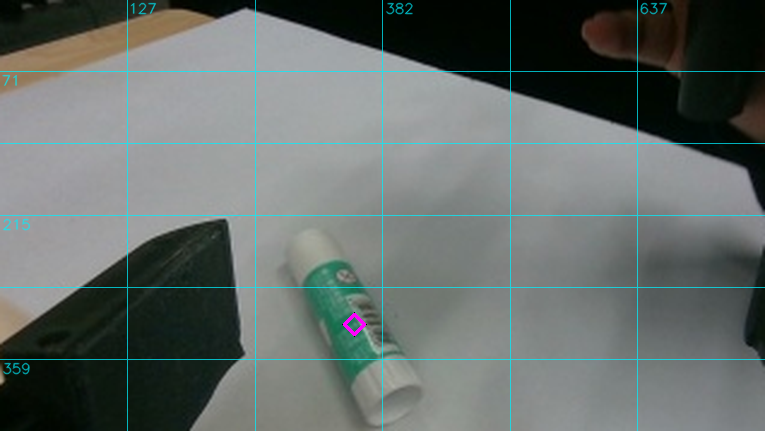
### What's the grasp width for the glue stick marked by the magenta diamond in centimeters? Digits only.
2.4

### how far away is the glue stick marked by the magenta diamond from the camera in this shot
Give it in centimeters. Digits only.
21.2

